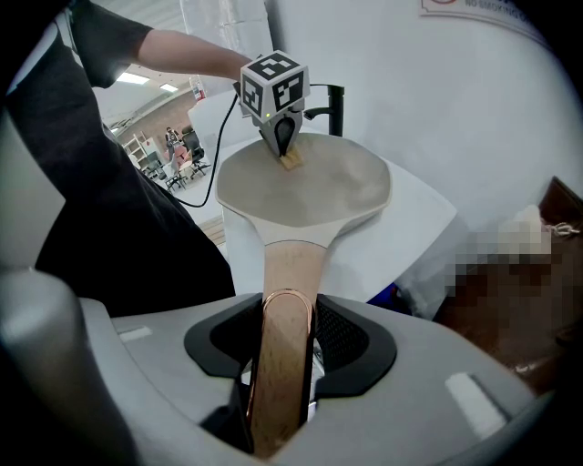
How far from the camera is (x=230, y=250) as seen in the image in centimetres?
19.8

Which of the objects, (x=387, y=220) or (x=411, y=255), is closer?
(x=411, y=255)

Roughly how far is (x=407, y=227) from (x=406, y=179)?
148 mm

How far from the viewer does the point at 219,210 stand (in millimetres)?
1963

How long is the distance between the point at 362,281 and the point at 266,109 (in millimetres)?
253

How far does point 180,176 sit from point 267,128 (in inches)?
161.75

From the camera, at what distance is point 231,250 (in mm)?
197

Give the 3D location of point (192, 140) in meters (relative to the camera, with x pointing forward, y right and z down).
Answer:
(2.668, -2.506, -2.185)

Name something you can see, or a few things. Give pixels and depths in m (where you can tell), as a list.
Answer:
- sponge [291, 162]: 0.295 m
- pan [311, 190]

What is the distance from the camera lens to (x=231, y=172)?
231 mm

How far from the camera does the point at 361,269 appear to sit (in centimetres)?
15.2

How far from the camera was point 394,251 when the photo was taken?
0.157 meters

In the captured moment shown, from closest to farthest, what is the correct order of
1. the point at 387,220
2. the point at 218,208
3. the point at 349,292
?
the point at 349,292
the point at 387,220
the point at 218,208

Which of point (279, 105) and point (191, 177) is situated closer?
point (279, 105)

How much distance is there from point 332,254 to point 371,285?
59 mm

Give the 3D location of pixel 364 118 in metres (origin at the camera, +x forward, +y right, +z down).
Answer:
(0.315, 0.211, -0.319)

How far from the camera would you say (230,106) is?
1.481 ft

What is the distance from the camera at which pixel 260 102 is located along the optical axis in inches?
5.80
